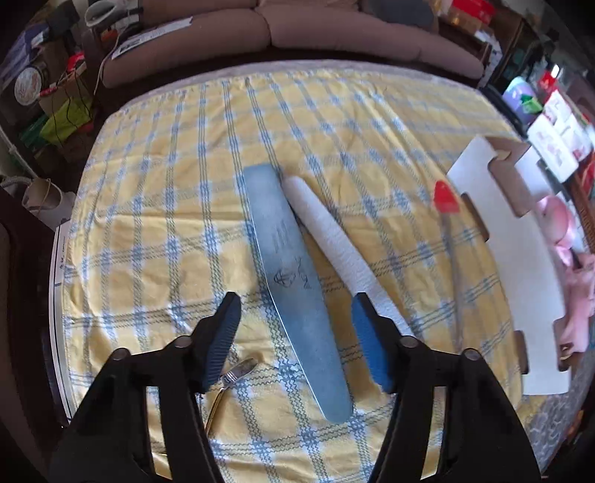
quick one: does the metal clip move right or left to get to the white nail file at <334, 242>?
right

Hey, can you tell me if the grey-blue nail file at <293, 282> is wider than 1.3cm?
yes

Which direction on screen, down or up, brings the grey-blue nail file at <293, 282> to the metal clip?
down

The white nail file at <334, 242> won't move. To reach it, does the metal clip go up or down in the image?
up

